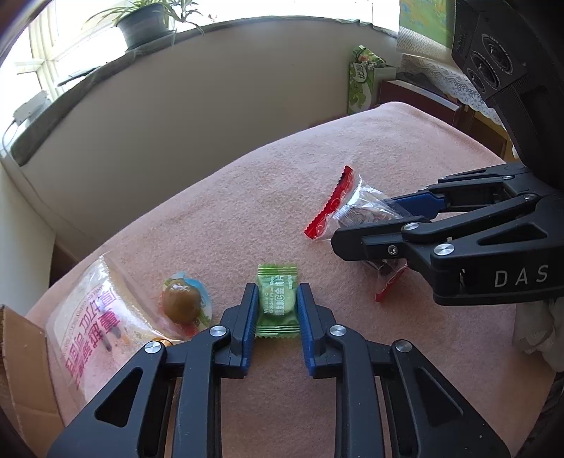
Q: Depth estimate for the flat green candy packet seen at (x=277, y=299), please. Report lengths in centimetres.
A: Estimated at 11.4 cm.
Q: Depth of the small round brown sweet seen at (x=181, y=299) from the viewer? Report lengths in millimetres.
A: Depth: 98 mm.
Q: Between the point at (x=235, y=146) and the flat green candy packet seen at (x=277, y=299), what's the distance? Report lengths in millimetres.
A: Roughly 606 mm.
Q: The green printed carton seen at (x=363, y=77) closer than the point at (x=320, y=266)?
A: No.
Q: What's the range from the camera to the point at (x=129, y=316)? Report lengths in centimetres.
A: Roughly 8.8 cm from the viewpoint.
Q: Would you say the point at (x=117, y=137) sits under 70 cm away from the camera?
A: Yes.
